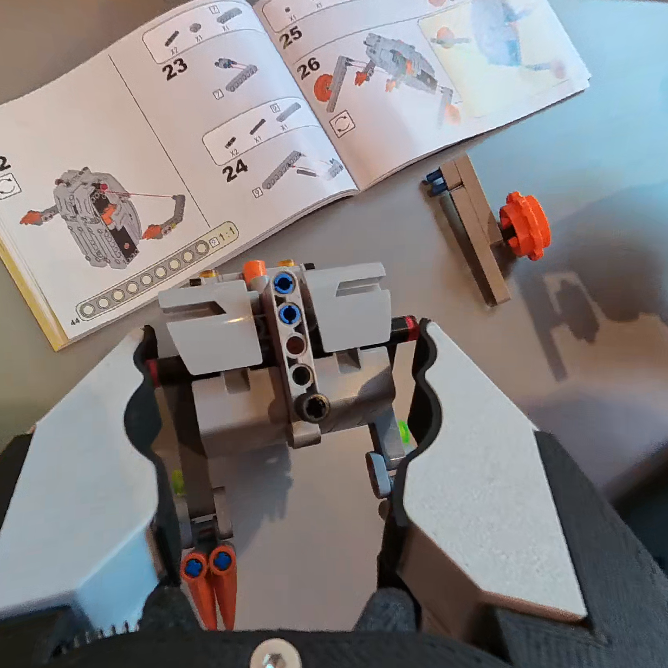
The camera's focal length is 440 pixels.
Prompt: Which of these is closer to the viewer: pixel (x=334, y=90) or pixel (x=209, y=417)?
Response: Pixel (x=209, y=417) is in front.

Prompt: Please report the distance between the lens and pixel (x=375, y=487). [millimeters]
Response: I'd say 144 mm.

Prompt: Please report the distance between the lens and pixel (x=128, y=105). [millimeters]
Response: Around 223 mm.

Prompt: Which object lies further away from the lens, pixel (x=552, y=533) or pixel (x=339, y=82)?
Response: Pixel (x=339, y=82) is farther.

Prompt: Estimate the true distance between pixel (x=552, y=533) and pixel (x=622, y=607). [millimeters]
Response: It comes to 12 mm.

